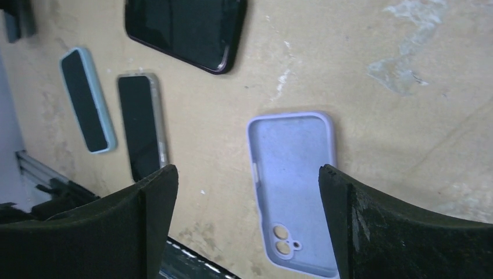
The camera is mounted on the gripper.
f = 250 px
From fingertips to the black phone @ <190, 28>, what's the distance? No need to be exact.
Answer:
16 cm
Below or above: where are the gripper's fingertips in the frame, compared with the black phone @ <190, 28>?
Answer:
below
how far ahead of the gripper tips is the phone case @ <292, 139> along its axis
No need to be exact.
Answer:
6 cm
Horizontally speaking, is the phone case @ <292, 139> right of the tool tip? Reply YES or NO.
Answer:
YES
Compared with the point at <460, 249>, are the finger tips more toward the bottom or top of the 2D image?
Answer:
top
